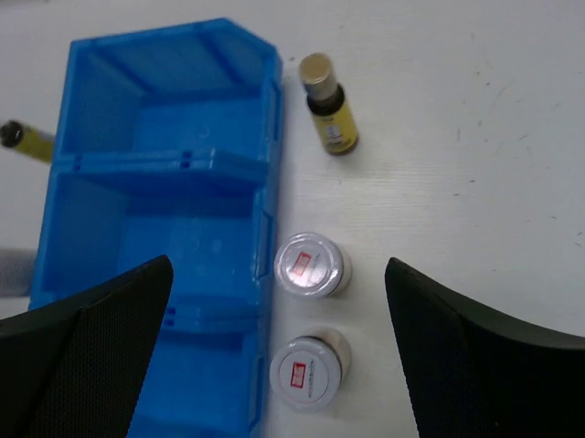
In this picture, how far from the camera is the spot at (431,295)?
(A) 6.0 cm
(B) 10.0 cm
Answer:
(B)
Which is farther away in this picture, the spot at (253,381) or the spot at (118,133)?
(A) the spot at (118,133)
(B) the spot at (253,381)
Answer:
(A)
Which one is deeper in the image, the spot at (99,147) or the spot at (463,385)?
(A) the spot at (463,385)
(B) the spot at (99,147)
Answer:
(B)
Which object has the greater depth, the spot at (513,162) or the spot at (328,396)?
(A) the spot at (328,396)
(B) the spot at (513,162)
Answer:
(B)
